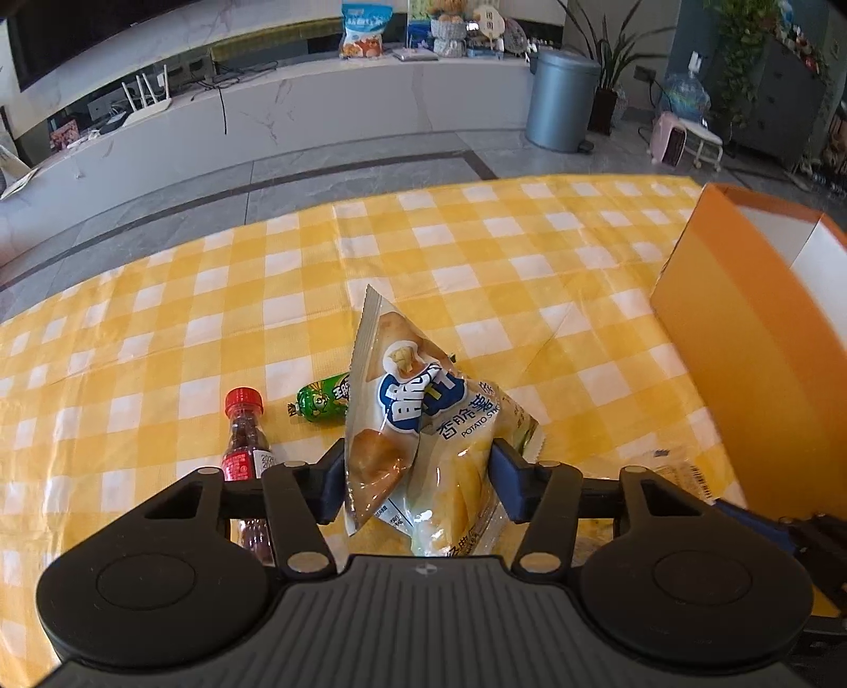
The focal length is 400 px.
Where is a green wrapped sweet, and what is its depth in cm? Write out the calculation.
Pixel: (323, 405)
Edge pixels: (318, 380), (319, 423)
Apparent size = √((319 - 318)² + (423 - 380)²) = 43 px
True size ≈ 2.4 cm
Distance from the camera = focal length · true size / apparent size = 400 · 2.4 / 43 = 22.3 cm
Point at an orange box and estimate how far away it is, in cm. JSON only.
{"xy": [752, 328], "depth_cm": 18.5}
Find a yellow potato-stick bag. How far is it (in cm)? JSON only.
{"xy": [424, 434], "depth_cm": 13.2}
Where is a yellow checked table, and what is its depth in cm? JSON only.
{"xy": [477, 249], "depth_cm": 31.9}
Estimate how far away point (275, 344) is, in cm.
25.7
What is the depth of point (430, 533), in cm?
12.3
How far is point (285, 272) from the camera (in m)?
0.30
